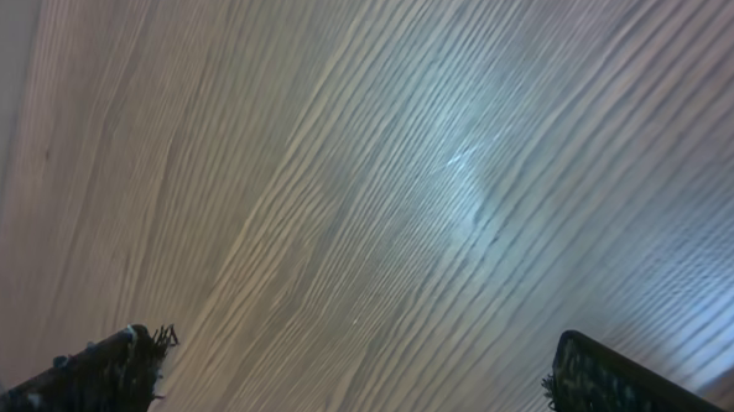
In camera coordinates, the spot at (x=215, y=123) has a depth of 39 centimeters.
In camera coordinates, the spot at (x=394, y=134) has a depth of 32 centimeters.
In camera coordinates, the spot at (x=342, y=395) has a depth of 38 centimeters.
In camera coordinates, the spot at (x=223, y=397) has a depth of 44 centimeters.
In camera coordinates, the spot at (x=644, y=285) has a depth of 27 centimeters.
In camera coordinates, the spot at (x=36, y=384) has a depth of 6 centimeters.
